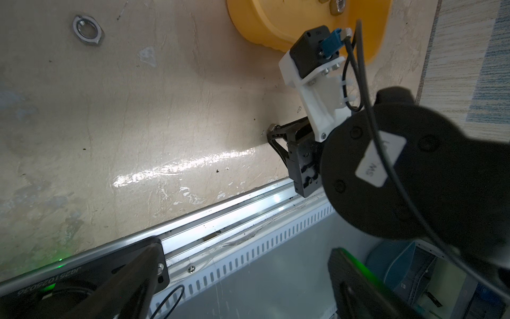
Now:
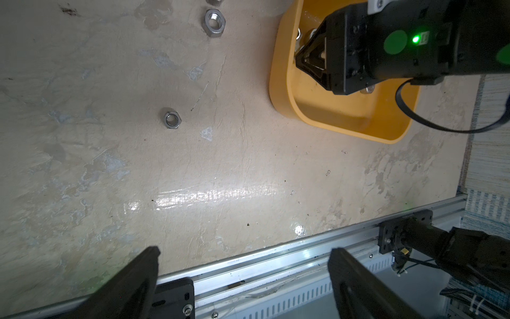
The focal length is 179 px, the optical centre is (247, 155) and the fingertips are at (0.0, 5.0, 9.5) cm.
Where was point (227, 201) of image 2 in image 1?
[189, 145]
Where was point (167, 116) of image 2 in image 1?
[79, 22]
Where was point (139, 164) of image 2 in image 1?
[50, 99]
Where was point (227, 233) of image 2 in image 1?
[194, 182]
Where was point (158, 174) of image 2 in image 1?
[84, 113]
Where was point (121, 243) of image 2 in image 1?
[49, 208]
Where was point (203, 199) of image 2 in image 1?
[156, 143]
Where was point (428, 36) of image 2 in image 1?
out of view
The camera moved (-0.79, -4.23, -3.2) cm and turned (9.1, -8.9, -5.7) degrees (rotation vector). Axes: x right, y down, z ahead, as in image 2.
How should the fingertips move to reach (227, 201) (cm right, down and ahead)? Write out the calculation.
Same point in image 1: (189, 145)
Lens distortion: small, but non-square pixels can throw off triangulation
Depth by eye ≈ 25.5 cm
Right of the camera ≈ -2.8 cm
Down from the camera ≈ 6.2 cm
Offset = (right, down, depth) - fingertips = (-2.8, 6.2, 25.5) - (0.0, 5.0, 9.5) = (-2.8, 1.2, 16.0) cm
Would the fingertips close on that exact spot? no
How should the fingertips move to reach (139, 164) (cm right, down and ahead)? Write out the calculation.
Same point in image 1: (50, 99)
Lens distortion: small
Without the rotation = (50, 99) rotated by (-9.1, 8.9, 5.7) degrees = (113, 120)
Disparity in y = 120 - 164 = -44 px
Pixels from centre = 120 - 155 = -35 px
Depth = (focal length · move down - pixels from centre · move ahead) / disparity = (179 · (-4.23) - (-35) · (-3.2)) / (-44) = (-757.17 - 112) / (-44) = -869.17 / (-44) = 19.8 cm
Right of the camera = (x - centre x) · depth / focal length = (139 - 247) · 19.8 / 179 = -11.9 cm
Down from the camera = (y - centre y) · depth / focal length = (164 - 155) · 19.8 / 179 = 1.0 cm
Offset = (right, down, depth) - fingertips = (-11.9, 1.0, 19.8) - (0.0, 5.0, 9.5) = (-11.9, -4.0, 10.3) cm
Would the fingertips close on that exact spot? no
